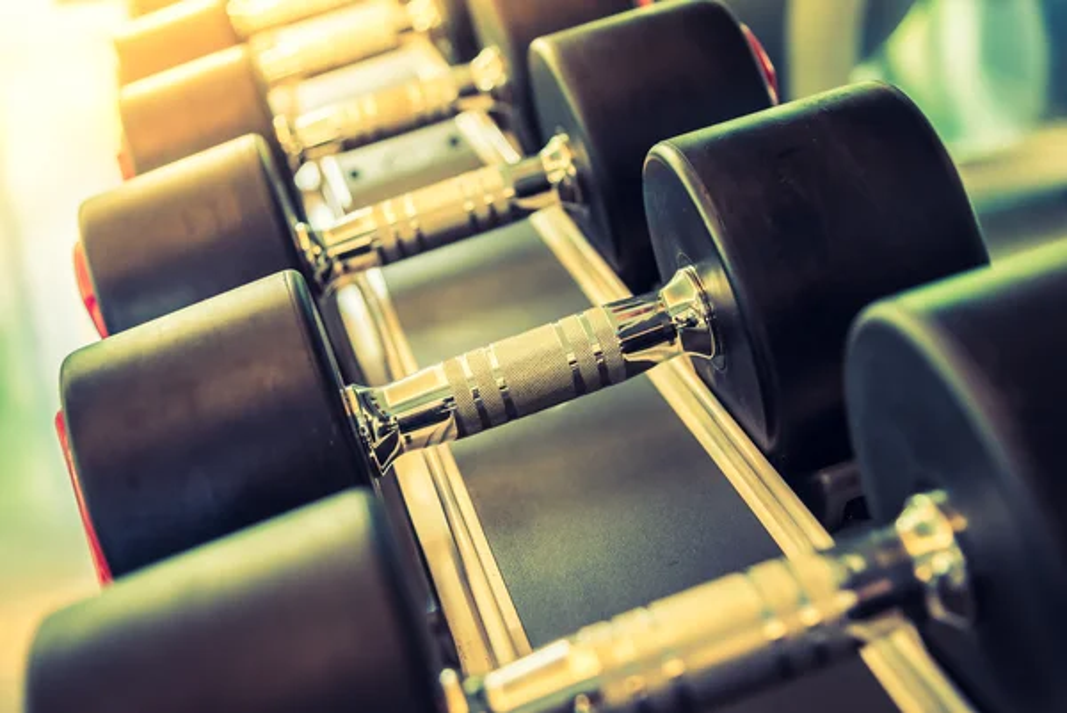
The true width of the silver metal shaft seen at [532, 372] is 3 centimeters.
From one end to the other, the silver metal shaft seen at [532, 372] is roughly 14 centimeters.
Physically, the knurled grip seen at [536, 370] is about 7 centimeters in length.
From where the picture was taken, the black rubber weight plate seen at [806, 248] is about 57 centimeters away.
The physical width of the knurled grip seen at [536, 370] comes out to 3 centimeters.
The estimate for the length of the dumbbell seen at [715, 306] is 34 centimeters.
